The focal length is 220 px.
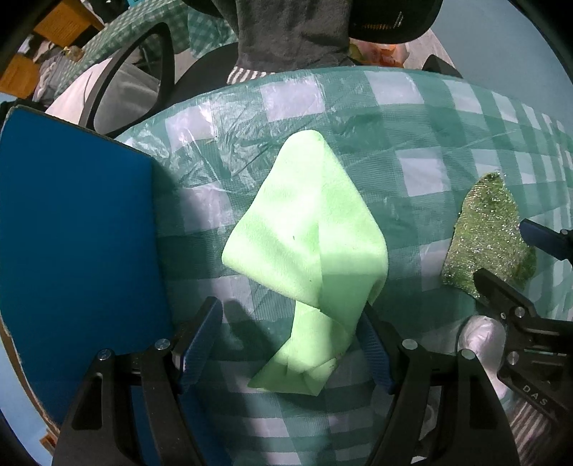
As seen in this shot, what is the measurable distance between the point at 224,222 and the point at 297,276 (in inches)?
2.16

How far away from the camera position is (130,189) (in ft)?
0.338

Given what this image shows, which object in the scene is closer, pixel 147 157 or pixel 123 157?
pixel 123 157

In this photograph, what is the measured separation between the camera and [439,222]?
110mm

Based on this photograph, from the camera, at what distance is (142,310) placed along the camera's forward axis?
0.103m

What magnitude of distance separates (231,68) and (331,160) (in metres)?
0.404

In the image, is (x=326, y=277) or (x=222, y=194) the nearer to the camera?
(x=326, y=277)

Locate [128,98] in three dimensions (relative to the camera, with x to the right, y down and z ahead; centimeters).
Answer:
(-65.0, -59.2, 58.7)

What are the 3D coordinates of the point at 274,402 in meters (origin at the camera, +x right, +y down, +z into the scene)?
(-0.008, 0.116, 0.128)

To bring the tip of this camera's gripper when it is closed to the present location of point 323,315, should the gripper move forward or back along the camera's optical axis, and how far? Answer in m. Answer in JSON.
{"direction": "back", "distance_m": 0.021}

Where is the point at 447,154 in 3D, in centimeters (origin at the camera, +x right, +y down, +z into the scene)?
(10.6, -5.7, 10.6)

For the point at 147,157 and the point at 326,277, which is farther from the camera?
the point at 147,157

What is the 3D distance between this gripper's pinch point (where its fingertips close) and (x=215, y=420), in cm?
13.3

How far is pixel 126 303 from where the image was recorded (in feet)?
0.297

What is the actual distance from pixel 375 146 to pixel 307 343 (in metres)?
0.119

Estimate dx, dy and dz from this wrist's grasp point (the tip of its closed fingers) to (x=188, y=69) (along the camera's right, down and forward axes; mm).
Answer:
(-216, -419, 212)

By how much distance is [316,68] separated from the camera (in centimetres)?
11.0

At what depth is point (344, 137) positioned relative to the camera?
0.112m

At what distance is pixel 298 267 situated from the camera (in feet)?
0.321

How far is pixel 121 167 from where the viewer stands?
94 millimetres

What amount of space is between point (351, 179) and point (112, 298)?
0.460 ft

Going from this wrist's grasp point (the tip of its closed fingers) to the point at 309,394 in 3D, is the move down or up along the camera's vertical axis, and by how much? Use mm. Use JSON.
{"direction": "down", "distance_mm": 66}

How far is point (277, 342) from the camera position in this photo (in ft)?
0.408

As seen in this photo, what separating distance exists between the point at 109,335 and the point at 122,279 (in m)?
0.031

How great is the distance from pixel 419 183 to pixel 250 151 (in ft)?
0.334
